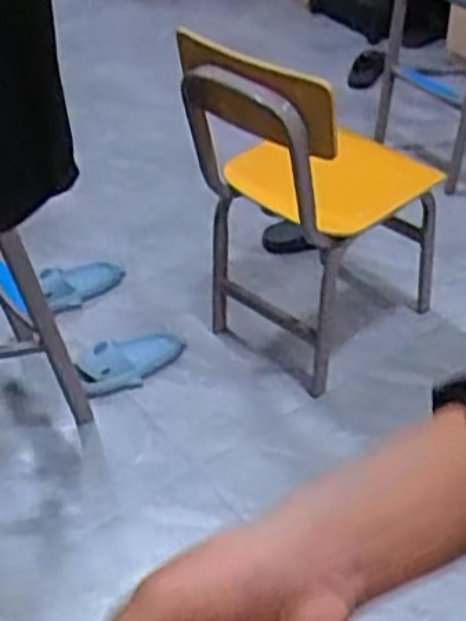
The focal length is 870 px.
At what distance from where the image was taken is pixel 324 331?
186.3 cm

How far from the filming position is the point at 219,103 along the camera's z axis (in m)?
1.519

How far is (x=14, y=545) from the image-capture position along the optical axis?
1.602 metres

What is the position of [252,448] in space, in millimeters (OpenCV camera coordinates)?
(40, 274, 1718)

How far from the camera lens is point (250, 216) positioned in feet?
7.032

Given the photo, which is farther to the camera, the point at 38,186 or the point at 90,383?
the point at 90,383

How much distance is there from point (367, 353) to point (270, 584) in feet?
5.115

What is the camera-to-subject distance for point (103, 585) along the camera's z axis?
5.110 feet

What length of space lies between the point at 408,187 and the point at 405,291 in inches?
14.60

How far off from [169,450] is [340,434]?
0.342 metres

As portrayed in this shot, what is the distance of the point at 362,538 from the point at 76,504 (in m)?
1.367

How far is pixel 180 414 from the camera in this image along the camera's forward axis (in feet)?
5.949

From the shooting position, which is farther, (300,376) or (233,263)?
(233,263)

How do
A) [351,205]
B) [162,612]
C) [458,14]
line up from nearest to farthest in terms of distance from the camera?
[162,612] → [351,205] → [458,14]

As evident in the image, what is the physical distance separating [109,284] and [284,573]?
1807 mm

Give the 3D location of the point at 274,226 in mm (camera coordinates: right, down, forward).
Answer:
(105, -209, 2152)

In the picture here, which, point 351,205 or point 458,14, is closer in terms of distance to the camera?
point 351,205

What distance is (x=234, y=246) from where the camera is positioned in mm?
2177

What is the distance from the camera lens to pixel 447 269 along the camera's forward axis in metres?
2.056

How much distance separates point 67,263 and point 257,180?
1.932 ft

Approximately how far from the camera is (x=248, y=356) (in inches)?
75.67

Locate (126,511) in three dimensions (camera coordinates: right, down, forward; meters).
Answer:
(-0.196, 0.374, 1.638)

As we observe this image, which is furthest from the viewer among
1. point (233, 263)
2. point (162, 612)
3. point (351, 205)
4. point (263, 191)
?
point (233, 263)
